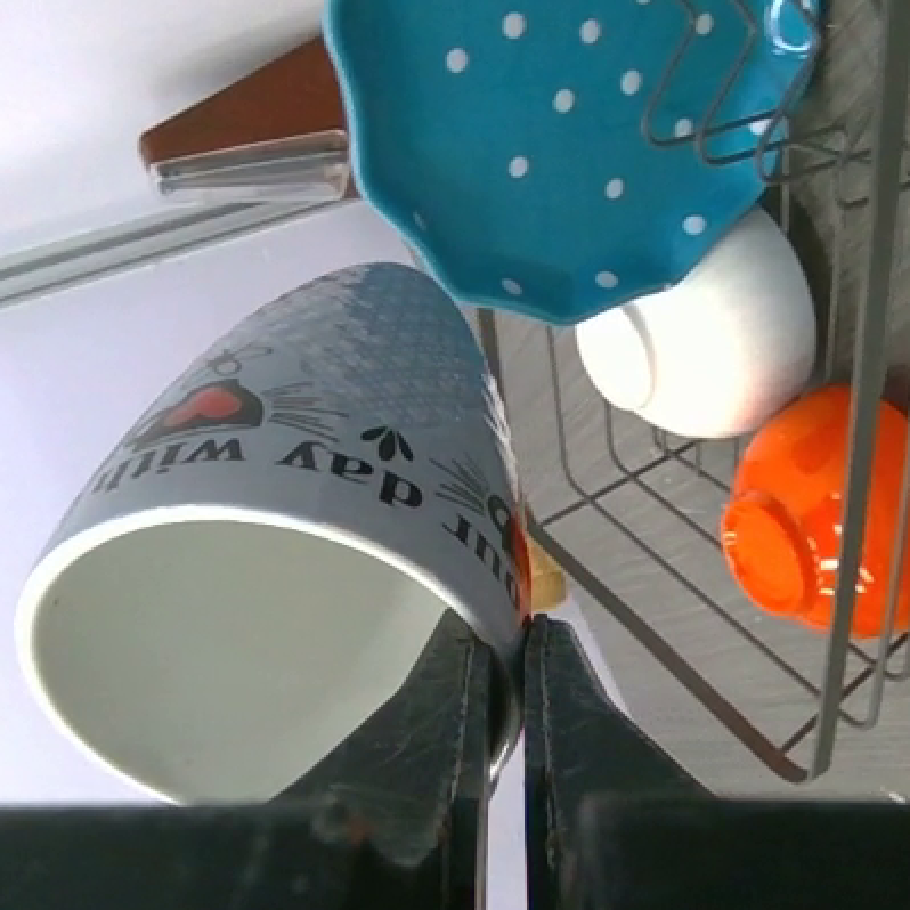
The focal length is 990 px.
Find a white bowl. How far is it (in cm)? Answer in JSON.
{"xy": [696, 354], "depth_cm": 41.0}
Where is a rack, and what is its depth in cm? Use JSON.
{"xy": [897, 153], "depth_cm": 23.9}
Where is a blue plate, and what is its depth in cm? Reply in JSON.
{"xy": [562, 213], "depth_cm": 36.5}
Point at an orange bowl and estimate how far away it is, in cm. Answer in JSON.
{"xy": [790, 480], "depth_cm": 39.1}
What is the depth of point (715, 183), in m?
0.392
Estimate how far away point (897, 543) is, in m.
0.366
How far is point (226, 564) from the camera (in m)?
0.162
